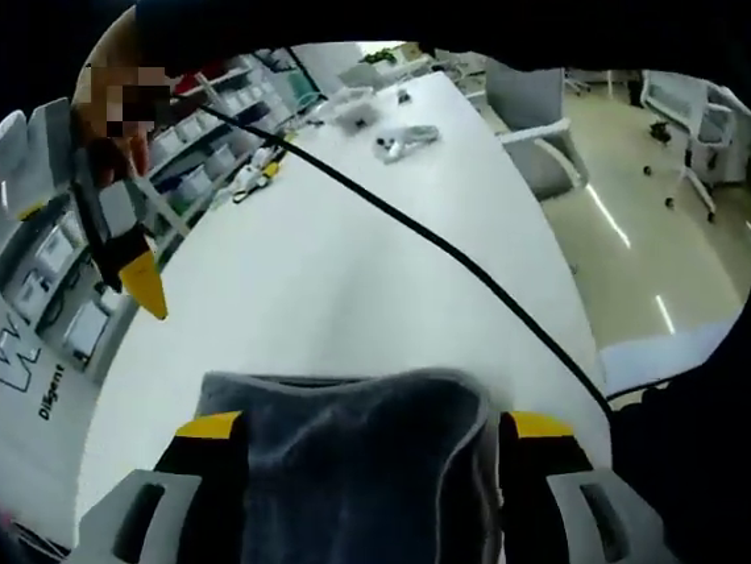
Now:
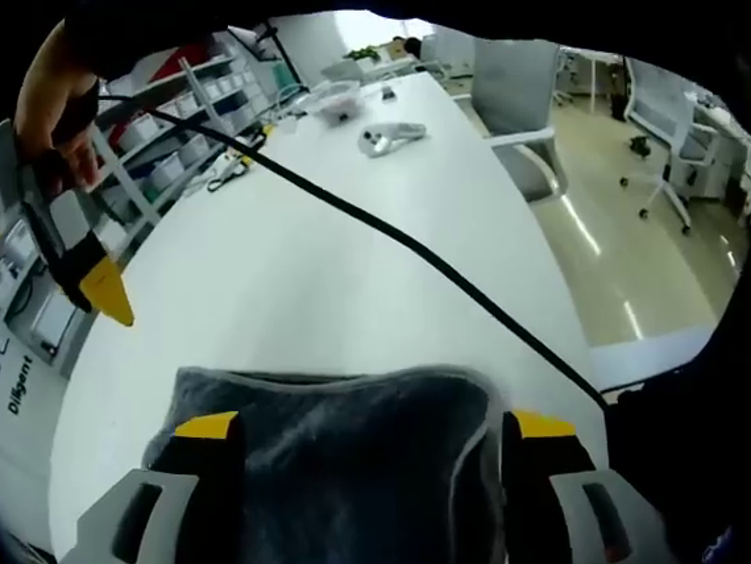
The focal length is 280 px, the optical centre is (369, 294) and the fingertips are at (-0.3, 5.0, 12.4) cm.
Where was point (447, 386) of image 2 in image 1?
[440, 388]
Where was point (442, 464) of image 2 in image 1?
[435, 464]
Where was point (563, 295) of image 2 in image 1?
[573, 297]
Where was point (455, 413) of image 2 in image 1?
[448, 414]
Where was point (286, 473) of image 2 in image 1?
[294, 470]
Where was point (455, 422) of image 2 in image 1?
[447, 423]
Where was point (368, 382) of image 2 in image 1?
[371, 385]
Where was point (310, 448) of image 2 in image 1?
[315, 448]
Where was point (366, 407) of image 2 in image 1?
[369, 408]
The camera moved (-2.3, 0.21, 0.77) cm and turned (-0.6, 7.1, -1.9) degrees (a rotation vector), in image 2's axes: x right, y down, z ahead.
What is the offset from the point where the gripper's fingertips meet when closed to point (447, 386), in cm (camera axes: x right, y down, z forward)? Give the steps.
In image 1: (440, 388)
Lens distortion: small
With the camera's turn undone = (440, 388) rotated by (0.6, -7.1, 1.9) degrees = (401, 384)
Parallax in x = 401 - 447 = -46 px
Pixels from centre = 401 - 369 = 32 px
Depth = (focal length × move right - pixels from centre × move ahead) / parallax = (280 × (-2.3) - 32 × 0.77) / (-46) = (-644 - 24.64) / (-46) = -668.64 / (-46) = 14.5 cm
Right of the camera ≈ 4.3 cm
Down from the camera ≈ 5.2 cm
From the fingertips = (right, down, depth) - fingertips = (4.3, 5.2, 14.5) - (-0.3, 5.0, 12.4) = (4.6, 0.2, 2.1) cm
Between the fingers? no
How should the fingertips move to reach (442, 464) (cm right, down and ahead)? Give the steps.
In image 1: (435, 464)
Lens distortion: significant, but it mostly cancels in the depth
With the camera's turn undone = (435, 464) rotated by (0.6, -7.1, 1.9) degrees = (394, 458)
Parallax in x = 394 - 442 = -48 px
Pixels from centre = 394 - 369 = 25 px
Depth = (focal length × move right - pixels from centre × move ahead) / parallax = (280 × (-2.3) - 25 × 0.77) / (-48) = (-644 - 19.25) / (-48) = -663.25 / (-48) = 13.8 cm
Right of the camera ≈ 4.3 cm
Down from the camera ≈ 10.0 cm
From the fingertips = (right, down, depth) - fingertips = (4.3, 10.0, 13.8) - (-0.3, 5.0, 12.4) = (4.6, 5.0, 1.4) cm
Between the fingers? no
